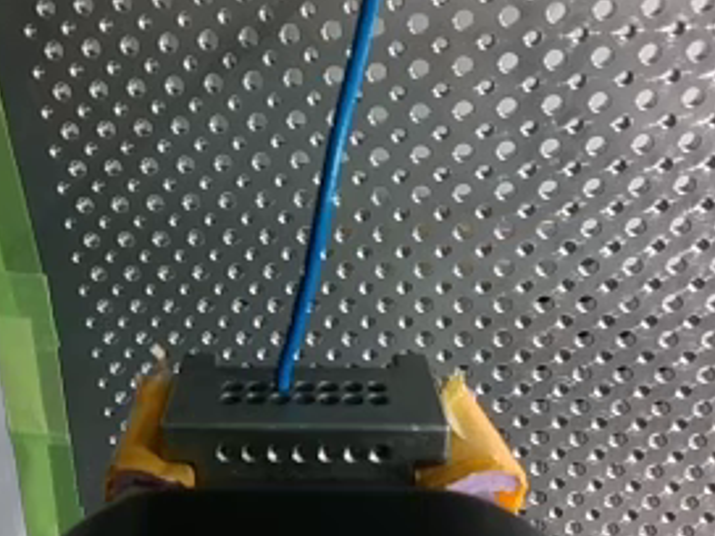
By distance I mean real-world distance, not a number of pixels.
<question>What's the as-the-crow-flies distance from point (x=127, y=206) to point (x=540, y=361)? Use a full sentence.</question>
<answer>Going straight from point (x=127, y=206) to point (x=540, y=361) covers 234 mm.</answer>
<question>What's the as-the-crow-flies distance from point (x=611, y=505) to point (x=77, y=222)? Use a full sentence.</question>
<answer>Going straight from point (x=611, y=505) to point (x=77, y=222) covers 336 mm.</answer>
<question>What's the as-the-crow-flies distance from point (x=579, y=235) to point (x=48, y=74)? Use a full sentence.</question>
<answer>Going straight from point (x=579, y=235) to point (x=48, y=74) covers 277 mm.</answer>
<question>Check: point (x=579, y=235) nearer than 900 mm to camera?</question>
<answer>yes</answer>
